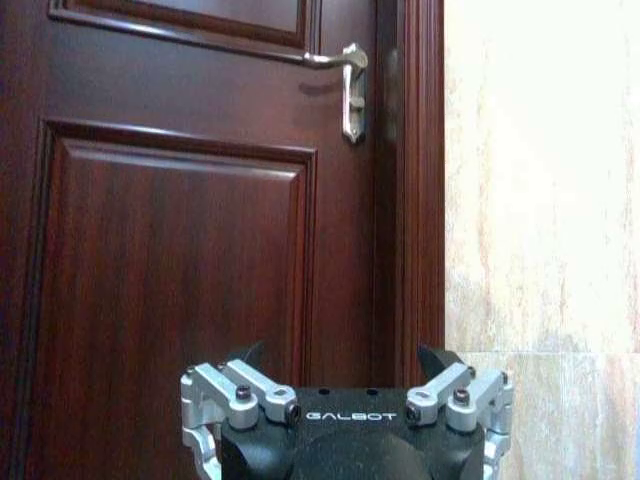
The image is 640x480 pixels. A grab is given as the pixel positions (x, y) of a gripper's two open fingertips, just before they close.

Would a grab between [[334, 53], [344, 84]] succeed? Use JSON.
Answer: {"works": true}

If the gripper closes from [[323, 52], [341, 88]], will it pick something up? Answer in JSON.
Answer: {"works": true}

